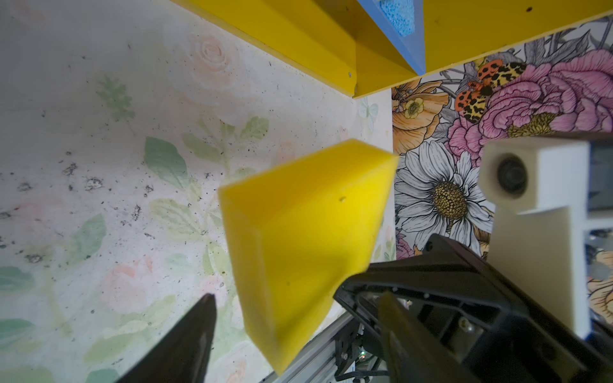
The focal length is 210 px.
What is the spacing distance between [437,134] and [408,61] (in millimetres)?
399

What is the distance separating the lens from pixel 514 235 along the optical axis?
0.393 ft

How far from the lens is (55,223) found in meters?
0.155

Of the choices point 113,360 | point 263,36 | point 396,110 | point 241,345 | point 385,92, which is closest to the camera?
point 113,360

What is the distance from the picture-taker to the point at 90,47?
0.171m

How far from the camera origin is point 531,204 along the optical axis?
100 millimetres

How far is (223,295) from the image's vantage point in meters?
0.246

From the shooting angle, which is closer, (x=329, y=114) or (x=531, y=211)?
(x=531, y=211)

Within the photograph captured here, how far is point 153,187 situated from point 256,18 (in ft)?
0.763

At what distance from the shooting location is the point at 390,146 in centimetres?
64.2

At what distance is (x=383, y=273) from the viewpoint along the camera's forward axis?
12.4 centimetres

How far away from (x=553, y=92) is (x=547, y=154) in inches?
25.57

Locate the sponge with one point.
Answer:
[305,232]

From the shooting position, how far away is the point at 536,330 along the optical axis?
3.93 inches

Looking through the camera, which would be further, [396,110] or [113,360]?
[396,110]

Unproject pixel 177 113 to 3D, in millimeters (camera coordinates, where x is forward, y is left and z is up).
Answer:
(217, 122, 67)

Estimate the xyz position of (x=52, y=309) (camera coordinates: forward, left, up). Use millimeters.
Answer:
(153, 175, -83)

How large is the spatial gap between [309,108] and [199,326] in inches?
13.38
